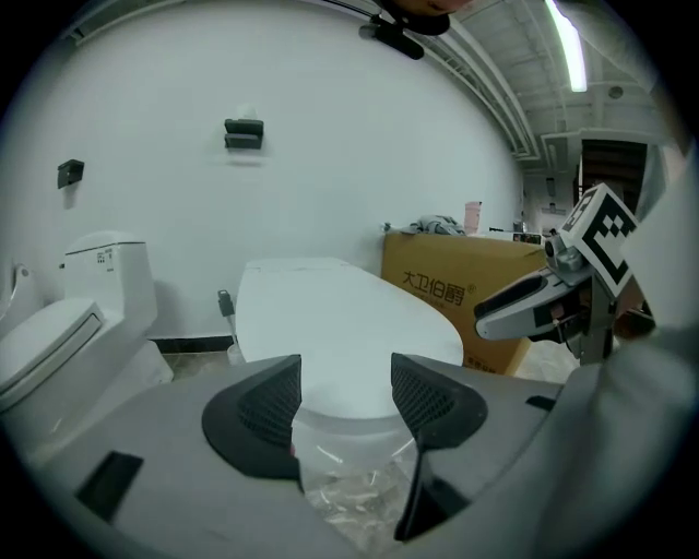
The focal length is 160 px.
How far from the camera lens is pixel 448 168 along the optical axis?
1.108m

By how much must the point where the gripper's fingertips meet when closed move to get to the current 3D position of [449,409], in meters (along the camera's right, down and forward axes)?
(0.031, -0.003, -0.063)

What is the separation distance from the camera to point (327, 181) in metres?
0.769

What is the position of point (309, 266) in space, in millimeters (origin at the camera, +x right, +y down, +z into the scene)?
(-139, -38, 593)

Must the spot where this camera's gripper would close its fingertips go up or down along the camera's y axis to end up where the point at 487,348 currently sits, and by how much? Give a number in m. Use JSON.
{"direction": "down", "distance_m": 0.206}

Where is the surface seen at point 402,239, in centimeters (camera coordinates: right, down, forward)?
(29.2, -20.1, 83.8)

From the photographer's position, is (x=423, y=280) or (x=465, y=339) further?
(x=423, y=280)

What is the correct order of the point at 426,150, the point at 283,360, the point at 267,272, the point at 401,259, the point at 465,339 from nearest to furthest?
the point at 283,360
the point at 267,272
the point at 465,339
the point at 401,259
the point at 426,150

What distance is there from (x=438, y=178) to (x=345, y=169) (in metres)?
0.808

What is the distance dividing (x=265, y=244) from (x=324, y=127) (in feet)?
2.255

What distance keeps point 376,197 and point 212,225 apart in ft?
2.844

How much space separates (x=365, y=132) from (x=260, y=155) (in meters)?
0.601

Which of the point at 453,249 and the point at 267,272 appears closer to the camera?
the point at 267,272

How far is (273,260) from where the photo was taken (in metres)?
0.649

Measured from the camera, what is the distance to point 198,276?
24.34 inches

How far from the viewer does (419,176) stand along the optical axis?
39.49 inches

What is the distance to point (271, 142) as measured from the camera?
1.993 ft

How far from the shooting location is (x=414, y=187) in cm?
100.2

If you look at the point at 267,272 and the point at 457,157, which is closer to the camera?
the point at 267,272

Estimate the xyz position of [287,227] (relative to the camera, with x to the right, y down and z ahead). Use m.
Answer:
(-0.288, -0.240, 0.750)

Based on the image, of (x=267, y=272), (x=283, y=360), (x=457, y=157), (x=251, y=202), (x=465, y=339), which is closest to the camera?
(x=283, y=360)

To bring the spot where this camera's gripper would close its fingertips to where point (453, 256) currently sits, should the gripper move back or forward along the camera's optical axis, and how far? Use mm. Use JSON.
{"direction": "forward", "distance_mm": 471}

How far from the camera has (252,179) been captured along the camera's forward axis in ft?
2.054

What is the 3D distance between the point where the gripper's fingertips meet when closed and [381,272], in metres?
0.943

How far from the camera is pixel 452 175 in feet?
3.764

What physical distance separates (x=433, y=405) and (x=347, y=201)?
91.5 centimetres

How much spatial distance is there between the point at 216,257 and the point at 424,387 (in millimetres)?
872
